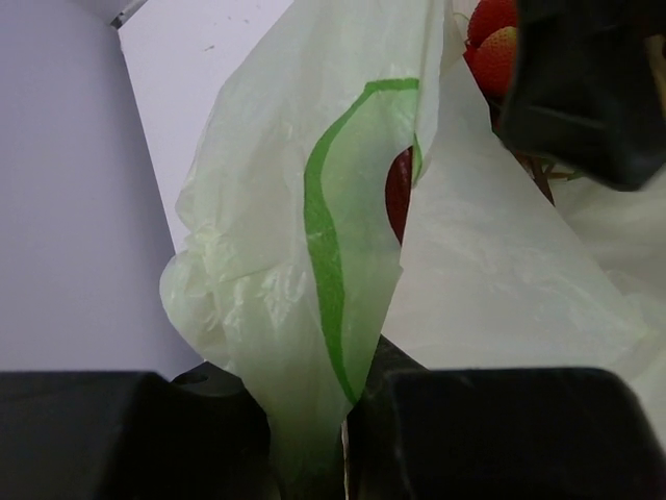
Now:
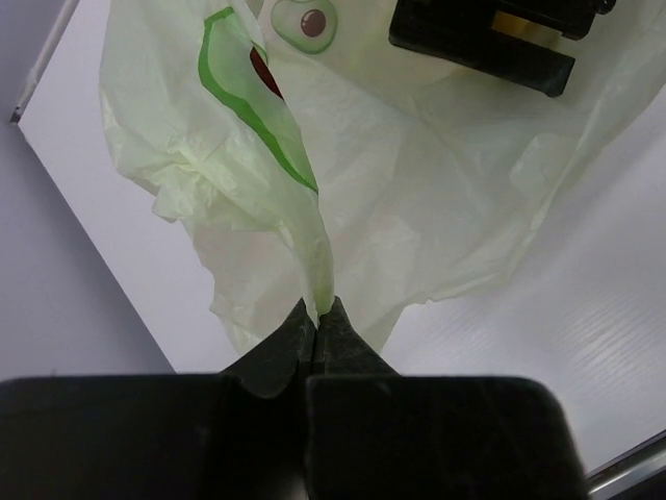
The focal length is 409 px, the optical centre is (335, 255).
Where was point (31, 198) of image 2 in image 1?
[108, 106]
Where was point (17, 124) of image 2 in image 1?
[116, 30]
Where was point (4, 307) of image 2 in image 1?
[56, 206]
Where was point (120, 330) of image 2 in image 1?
[152, 263]
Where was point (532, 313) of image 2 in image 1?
hidden
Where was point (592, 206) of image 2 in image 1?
out of view
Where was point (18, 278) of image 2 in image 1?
[75, 181]
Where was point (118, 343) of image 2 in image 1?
[146, 275]
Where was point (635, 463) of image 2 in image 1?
out of view
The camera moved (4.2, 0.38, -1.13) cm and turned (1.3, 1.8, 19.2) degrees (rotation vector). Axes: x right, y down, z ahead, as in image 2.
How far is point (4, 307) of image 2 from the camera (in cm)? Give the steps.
In image 1: (56, 206)
Lens distortion: small
With the camera's turn undone = (56, 206) rotated by (-1.3, -1.8, -19.2) degrees = (38, 313)
Shift in x = 38 - 4 = 34 px
Pixels from centre = 38 - 335 = -297 px
Depth = (focal length * move right - pixels from centre * move ahead) / shift = (409 * 4.2 - (-297) * (-1.13)) / 34 = (1717.8 - 335.61) / 34 = 1382.19 / 34 = 40.7 cm
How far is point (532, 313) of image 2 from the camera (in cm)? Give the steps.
In image 1: hidden, so can't triangulate
Depth ≈ 28.5 cm
